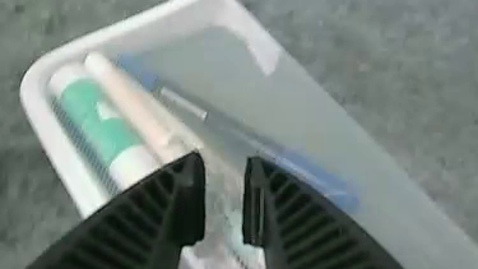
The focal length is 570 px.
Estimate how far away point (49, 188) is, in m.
0.257
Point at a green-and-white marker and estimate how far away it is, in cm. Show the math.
Position in the image: (130, 162)
Endpoints: (84, 138), (116, 112)
Apparent span = √((116 − 84)² + (138 − 112)²) = 41 px
True span ≈ 1.8 cm
Depth = focal length × true span ÷ apparent span = 570 × 1.8 ÷ 41 = 25.0 cm
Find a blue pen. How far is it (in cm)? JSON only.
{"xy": [334, 188], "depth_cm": 26.7}
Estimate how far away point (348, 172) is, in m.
0.273
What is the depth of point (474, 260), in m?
0.247
